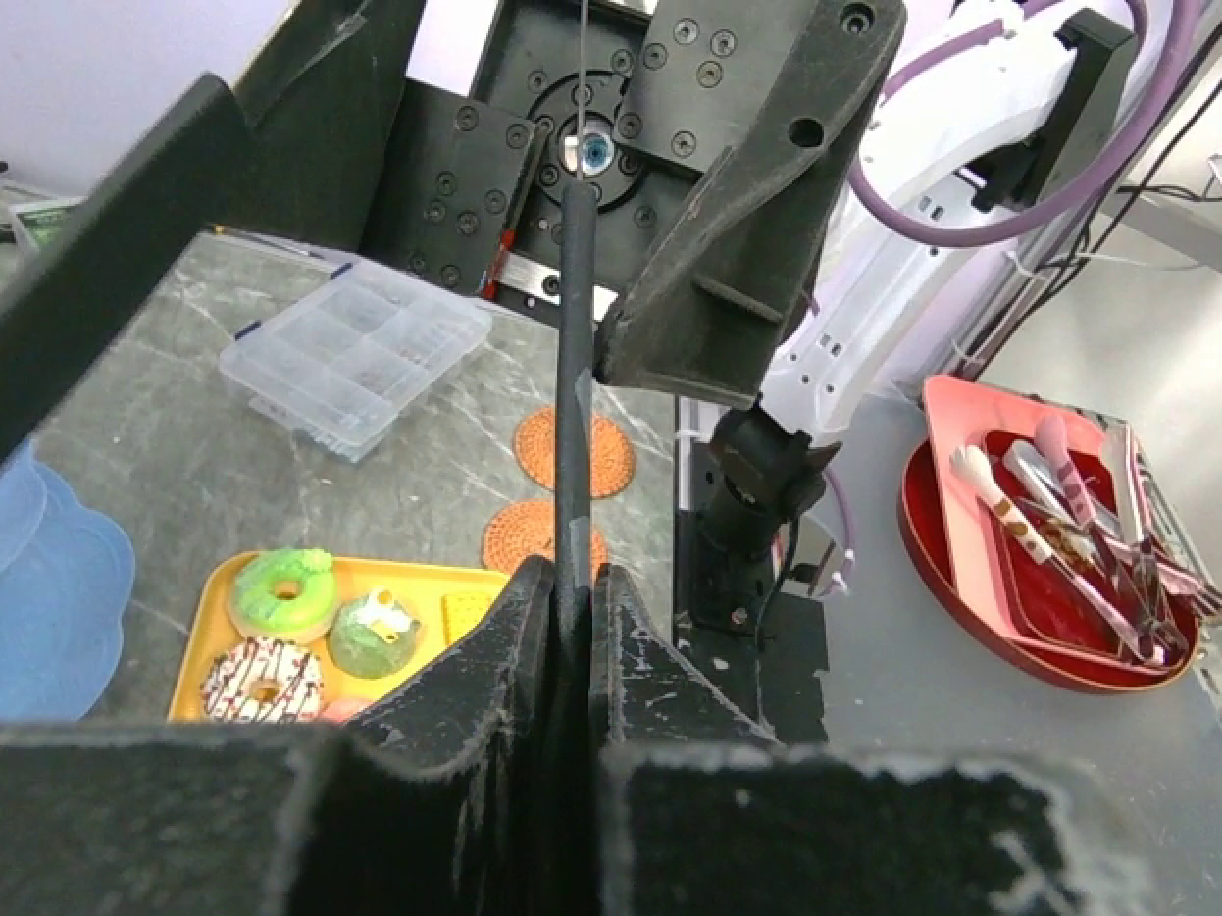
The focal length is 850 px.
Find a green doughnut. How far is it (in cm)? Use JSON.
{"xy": [287, 579], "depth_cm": 55.2}
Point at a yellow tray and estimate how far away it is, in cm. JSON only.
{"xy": [444, 593], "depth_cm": 60.6}
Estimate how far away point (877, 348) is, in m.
0.554
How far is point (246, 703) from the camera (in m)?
0.488
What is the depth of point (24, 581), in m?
0.527
